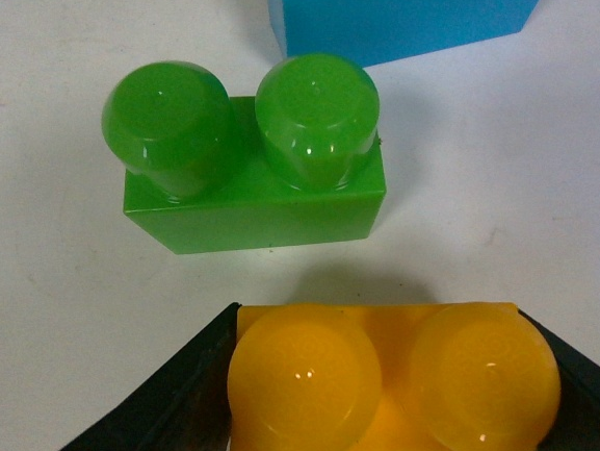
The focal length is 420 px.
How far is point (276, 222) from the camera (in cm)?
11.0
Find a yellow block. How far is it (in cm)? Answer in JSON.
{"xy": [455, 378], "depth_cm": 7.0}
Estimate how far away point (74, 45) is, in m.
0.155
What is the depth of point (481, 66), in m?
0.157
